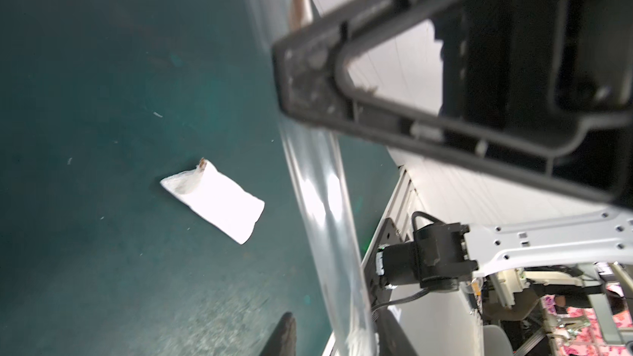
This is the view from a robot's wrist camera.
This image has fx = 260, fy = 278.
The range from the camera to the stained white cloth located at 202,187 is 22.9 cm.
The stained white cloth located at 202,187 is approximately 4.2 cm in width.
